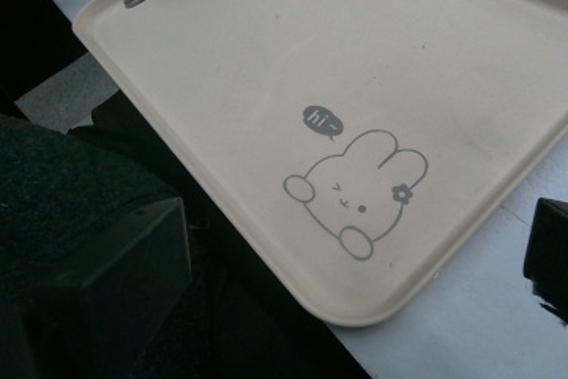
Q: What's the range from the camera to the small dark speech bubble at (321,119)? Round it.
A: ~22 centimeters
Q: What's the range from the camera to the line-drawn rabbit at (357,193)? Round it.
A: ~20 centimeters
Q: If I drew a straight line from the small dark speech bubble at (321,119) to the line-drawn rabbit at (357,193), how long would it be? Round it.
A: ~6 centimeters
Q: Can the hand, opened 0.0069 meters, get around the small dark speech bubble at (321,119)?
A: No
